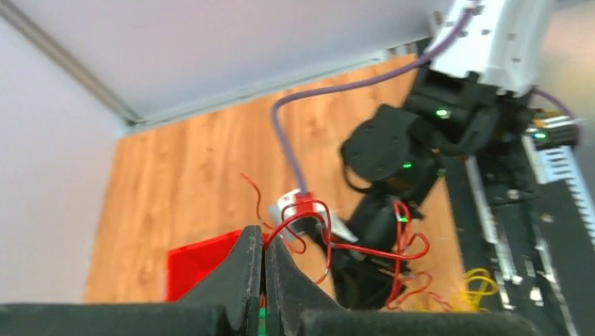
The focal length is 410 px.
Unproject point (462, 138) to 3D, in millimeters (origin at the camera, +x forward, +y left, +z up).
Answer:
(405, -157, 28)

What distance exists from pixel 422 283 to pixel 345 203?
17.5 centimetres

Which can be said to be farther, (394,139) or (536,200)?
(536,200)

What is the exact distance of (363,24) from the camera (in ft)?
2.755

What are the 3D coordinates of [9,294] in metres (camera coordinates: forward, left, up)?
(0.639, 0.489, -0.214)

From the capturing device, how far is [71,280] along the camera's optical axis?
76.1 centimetres

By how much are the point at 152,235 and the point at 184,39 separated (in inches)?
16.12

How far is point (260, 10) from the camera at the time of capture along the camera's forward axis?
0.797 meters

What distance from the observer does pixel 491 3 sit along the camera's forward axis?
0.378 m

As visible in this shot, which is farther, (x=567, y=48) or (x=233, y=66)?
(x=233, y=66)

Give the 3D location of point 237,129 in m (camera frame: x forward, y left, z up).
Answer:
(0.851, 0.128, 0.080)

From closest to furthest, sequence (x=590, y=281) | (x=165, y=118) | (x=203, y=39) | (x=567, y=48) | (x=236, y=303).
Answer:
(x=236, y=303)
(x=590, y=281)
(x=567, y=48)
(x=203, y=39)
(x=165, y=118)

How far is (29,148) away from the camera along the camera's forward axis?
73.7 cm

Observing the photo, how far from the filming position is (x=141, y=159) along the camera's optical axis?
910 mm

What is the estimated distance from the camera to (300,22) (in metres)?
0.826

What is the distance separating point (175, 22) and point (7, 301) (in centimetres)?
59.4

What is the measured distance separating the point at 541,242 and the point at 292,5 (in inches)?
22.73

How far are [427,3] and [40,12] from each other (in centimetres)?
74.6

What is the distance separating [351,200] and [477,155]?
20.1cm

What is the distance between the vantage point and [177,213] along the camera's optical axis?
0.796m

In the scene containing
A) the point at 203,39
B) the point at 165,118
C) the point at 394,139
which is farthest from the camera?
the point at 165,118

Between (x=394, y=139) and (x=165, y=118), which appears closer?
(x=394, y=139)

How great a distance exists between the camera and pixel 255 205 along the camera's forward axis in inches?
29.17
